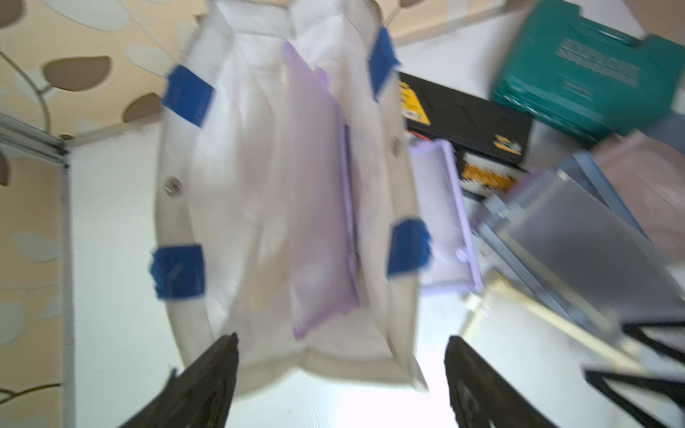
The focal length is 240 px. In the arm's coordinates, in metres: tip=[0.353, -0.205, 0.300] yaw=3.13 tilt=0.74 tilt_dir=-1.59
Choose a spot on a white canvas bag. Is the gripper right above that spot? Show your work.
White canvas bag: at (166, 229)
Spot straight below the gripper: (341, 301)
Error right in the picture ≈ -0.130 m
Error up in the picture ≈ 0.062 m
Picture right, in the arm's axes = (cos(yaw), sin(yaw)) = (cos(3.13), sin(3.13)) = (-1.000, 0.012)
Picture up, in the arm's axes = (-sin(yaw), cos(yaw)) = (-0.012, -1.000)
Move = error right × picture right + error up × picture up = -0.130 × (-1.000, 0.012) + 0.062 × (-0.012, -1.000) = (0.129, -0.064) m
New position = tip + move = (0.353, -0.205) + (0.129, -0.064) = (0.482, -0.269) m
Length of the move = √(0.129² + (-0.064)²) = 0.144 m
Lined up (within 0.02 m)? 0.144 ≥ 0.02, so no
